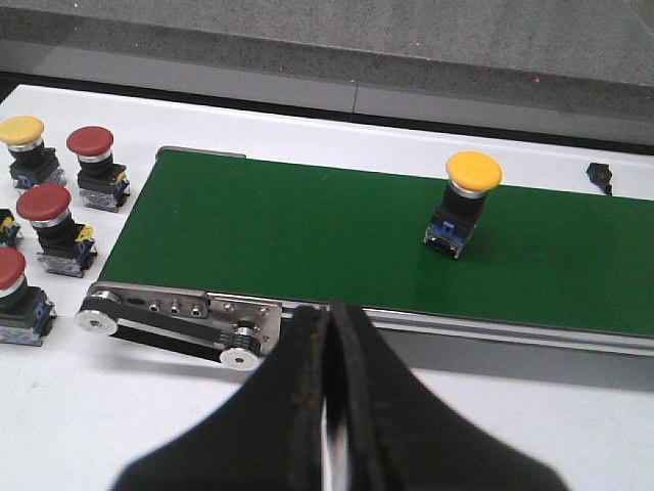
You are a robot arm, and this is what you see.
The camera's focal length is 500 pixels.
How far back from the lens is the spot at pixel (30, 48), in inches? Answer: Looks like 23.0 in.
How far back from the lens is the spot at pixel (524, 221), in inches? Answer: Looks like 16.5 in.
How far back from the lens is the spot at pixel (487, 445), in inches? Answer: Looks like 2.5 in.
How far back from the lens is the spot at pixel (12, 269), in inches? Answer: Looks like 13.2 in.
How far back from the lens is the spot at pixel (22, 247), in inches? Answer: Looks like 17.3 in.
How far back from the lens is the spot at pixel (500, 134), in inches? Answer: Looks like 24.5 in.
